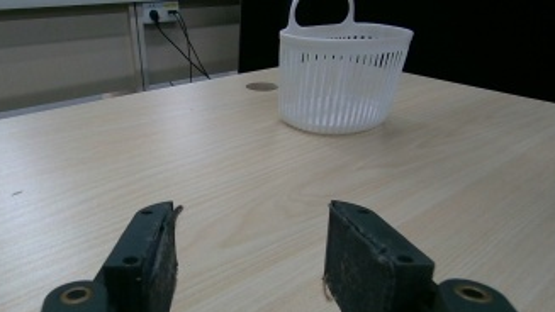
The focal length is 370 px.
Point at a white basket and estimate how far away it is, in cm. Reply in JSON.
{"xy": [341, 58], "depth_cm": 33.8}
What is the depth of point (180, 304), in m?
0.195
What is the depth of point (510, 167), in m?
0.333
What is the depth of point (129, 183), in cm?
30.5
